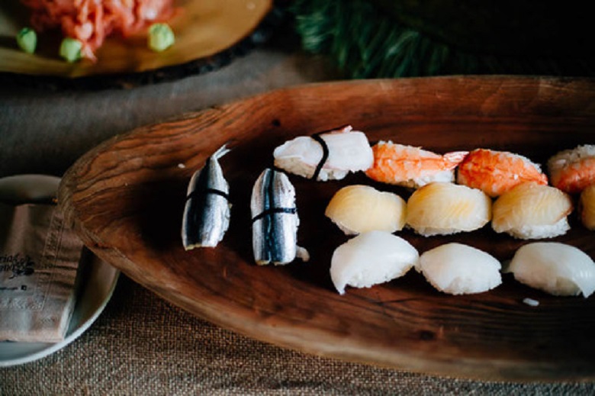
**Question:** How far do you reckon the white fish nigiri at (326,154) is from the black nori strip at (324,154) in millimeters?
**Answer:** About 1mm

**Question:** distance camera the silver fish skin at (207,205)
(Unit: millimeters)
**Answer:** About 507mm

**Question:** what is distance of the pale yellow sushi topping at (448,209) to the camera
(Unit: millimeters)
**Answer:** About 505mm

